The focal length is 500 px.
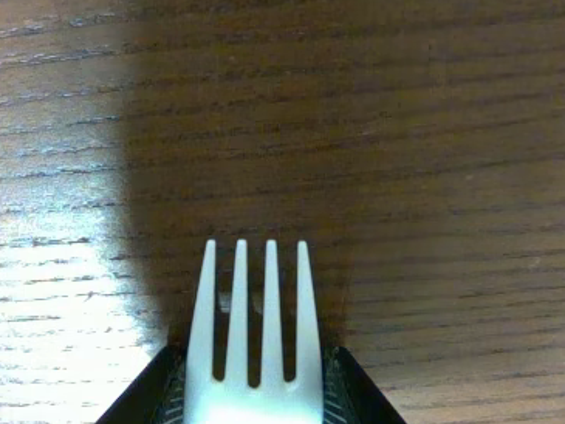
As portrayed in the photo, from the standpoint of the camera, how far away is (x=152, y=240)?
87 millimetres

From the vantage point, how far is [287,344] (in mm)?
94

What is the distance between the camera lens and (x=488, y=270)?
0.092 metres

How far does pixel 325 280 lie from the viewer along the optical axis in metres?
0.091

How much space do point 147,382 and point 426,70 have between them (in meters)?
0.063

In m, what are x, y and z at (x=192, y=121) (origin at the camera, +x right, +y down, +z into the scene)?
(-0.014, -0.014, 0.079)

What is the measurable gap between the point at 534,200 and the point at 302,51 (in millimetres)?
47

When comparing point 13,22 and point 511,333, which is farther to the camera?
point 511,333

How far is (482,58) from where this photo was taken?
0.255 ft

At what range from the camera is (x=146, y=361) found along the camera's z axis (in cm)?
9.6

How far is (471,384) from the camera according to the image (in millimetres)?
101

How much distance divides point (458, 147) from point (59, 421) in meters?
0.094

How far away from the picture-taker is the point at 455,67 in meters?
0.078

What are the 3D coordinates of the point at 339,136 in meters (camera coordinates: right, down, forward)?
(0.009, -0.012, 0.081)

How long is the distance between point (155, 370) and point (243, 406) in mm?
22

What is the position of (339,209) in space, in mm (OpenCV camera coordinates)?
(10, 0, 86)

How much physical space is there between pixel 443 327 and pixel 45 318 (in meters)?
0.074

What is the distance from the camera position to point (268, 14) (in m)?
0.074

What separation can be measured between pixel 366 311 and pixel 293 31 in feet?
0.168
